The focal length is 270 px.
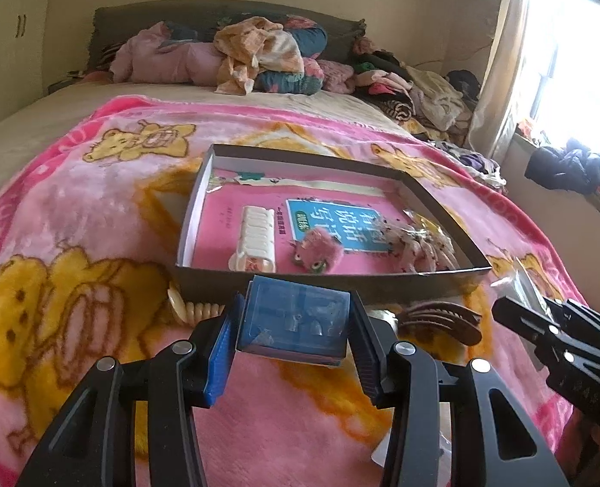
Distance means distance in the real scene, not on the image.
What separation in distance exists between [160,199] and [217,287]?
6.31 inches

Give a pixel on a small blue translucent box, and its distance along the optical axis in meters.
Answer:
(294,319), 0.098 meters

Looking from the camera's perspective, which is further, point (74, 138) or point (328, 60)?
point (328, 60)

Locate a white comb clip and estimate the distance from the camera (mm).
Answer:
(255, 242), 186 mm

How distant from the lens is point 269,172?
357 millimetres

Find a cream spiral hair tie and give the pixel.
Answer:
(193, 309)

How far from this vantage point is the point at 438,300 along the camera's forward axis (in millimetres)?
235

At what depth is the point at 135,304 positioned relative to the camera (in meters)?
0.163

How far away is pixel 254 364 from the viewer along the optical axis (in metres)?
0.156

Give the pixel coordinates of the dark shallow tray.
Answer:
(321, 282)

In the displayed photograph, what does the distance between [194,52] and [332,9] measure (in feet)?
4.712

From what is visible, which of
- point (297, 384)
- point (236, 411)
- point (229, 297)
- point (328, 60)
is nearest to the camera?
point (236, 411)

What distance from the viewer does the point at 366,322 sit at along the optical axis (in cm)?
9.3

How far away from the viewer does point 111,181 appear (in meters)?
0.271

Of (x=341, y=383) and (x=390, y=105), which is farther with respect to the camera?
(x=390, y=105)

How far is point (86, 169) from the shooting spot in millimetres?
281

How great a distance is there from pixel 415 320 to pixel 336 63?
1804 millimetres

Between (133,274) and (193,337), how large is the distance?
13.7 centimetres

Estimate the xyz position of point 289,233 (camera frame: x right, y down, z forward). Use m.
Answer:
(-0.011, -0.010, 0.265)

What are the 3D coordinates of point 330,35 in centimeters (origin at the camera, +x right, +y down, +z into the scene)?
(24.4, -155.1, 152.0)

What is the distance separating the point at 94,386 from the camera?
0.051m

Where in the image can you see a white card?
(383, 451)
